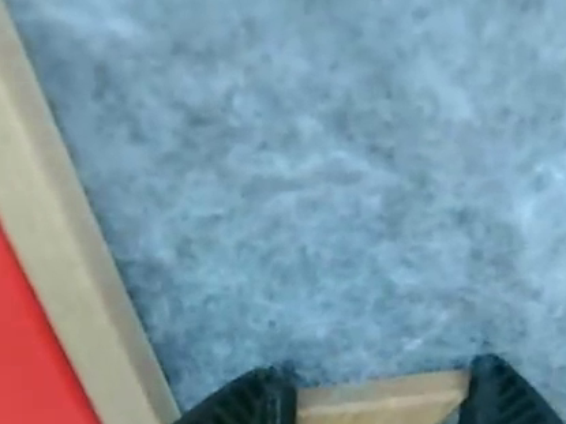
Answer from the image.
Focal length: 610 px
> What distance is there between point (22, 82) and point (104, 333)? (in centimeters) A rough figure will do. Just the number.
4
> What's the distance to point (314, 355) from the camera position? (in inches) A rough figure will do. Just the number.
5
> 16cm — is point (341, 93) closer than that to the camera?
yes
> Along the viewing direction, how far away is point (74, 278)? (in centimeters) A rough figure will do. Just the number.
10
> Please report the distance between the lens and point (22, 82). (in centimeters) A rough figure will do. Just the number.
9
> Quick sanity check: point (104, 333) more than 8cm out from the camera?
yes
